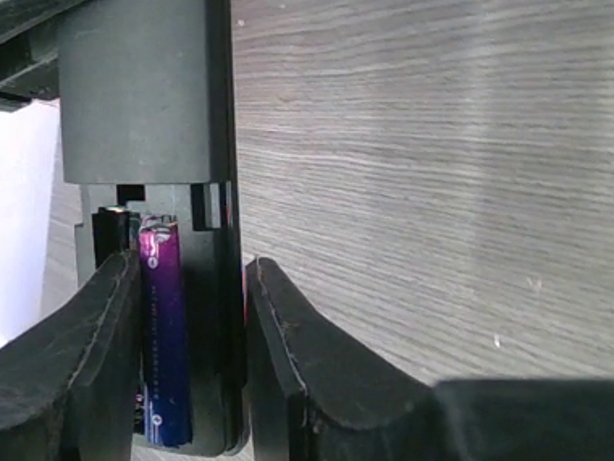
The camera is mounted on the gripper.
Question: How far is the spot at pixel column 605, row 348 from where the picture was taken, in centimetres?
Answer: The spot at pixel column 605, row 348 sits about 20.3 cm away.

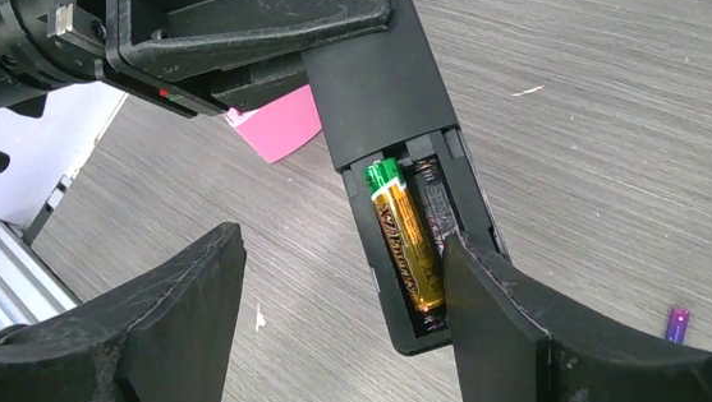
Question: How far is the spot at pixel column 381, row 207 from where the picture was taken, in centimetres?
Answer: The spot at pixel column 381, row 207 sits about 15.3 cm away.

